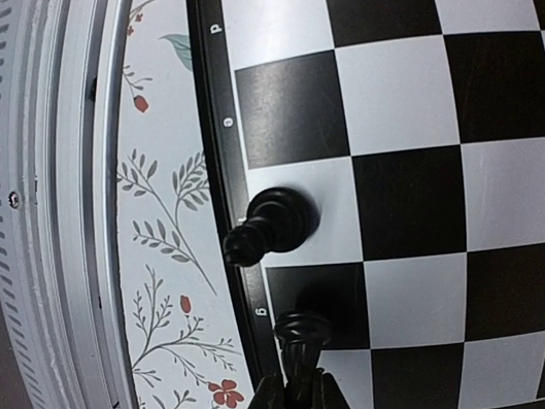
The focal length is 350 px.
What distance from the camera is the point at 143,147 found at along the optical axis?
0.454ft

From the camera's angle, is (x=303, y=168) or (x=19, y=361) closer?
(x=303, y=168)

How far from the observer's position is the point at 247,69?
0.102 m

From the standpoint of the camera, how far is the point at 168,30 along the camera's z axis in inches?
4.95

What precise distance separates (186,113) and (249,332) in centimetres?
8.4

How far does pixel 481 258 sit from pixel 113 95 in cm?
15.5

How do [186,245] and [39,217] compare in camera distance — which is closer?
[186,245]

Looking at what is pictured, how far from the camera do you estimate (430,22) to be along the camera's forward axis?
0.083 metres

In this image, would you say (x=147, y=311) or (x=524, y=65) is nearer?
(x=524, y=65)

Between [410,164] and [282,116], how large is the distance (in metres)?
0.039

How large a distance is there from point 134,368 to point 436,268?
160 millimetres

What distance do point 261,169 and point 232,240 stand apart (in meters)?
0.035

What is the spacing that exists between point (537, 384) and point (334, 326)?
0.265 feet

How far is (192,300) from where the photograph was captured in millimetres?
144

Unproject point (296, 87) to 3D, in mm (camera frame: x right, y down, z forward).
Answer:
(7, -34, 98)

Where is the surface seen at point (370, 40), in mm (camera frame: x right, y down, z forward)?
(27, -46, 89)

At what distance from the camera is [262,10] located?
0.097m

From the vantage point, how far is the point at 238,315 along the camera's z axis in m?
0.120

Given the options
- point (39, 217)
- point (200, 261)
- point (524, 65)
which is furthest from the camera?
point (39, 217)

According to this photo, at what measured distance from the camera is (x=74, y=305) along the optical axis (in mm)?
173

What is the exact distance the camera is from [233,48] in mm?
102

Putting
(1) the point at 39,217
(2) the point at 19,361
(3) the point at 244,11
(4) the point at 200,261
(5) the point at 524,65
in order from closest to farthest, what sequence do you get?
(5) the point at 524,65
(3) the point at 244,11
(4) the point at 200,261
(1) the point at 39,217
(2) the point at 19,361

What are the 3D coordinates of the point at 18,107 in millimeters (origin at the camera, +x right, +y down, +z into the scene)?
(-146, -55, 160)
